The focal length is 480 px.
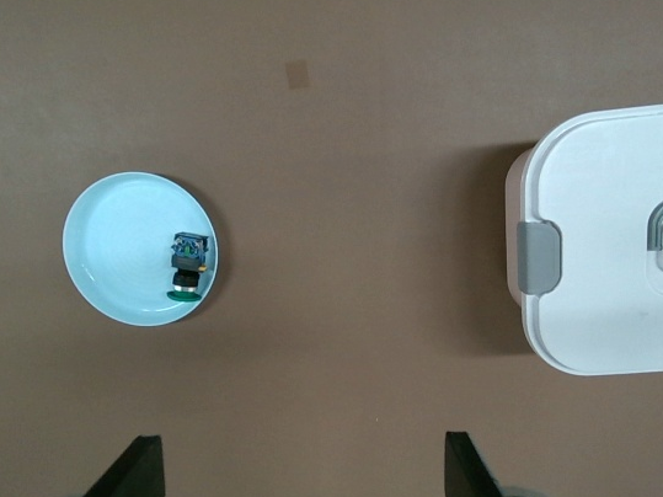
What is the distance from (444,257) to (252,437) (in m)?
0.342

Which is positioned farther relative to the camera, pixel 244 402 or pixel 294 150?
pixel 244 402

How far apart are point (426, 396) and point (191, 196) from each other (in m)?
0.380

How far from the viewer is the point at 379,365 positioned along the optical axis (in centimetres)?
59.9

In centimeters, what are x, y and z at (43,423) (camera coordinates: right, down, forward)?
(-38.5, 23.5, 63.0)

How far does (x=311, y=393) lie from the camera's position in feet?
1.995

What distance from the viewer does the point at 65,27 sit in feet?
1.785

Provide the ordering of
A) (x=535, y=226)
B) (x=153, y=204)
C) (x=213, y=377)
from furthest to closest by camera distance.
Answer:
(x=213, y=377) → (x=153, y=204) → (x=535, y=226)

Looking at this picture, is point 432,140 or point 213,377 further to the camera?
point 213,377

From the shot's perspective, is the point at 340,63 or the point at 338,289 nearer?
the point at 340,63

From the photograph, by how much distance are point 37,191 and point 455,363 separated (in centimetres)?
55.4

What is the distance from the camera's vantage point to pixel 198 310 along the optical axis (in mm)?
595

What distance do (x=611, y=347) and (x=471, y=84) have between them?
312 mm

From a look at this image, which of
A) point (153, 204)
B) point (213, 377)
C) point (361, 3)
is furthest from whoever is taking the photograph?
point (213, 377)

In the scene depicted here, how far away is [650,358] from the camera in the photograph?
42.5 centimetres

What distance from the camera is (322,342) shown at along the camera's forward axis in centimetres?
59.6

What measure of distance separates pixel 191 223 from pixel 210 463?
32.4 centimetres

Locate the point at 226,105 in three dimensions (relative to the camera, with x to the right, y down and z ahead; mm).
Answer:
(-120, -164, 551)

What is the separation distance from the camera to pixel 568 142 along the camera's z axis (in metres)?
0.397

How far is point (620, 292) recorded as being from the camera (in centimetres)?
41.8

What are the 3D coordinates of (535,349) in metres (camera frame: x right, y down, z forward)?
(0.187, 0.093, 0.431)

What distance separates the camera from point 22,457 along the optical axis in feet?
2.100

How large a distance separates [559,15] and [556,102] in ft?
0.301
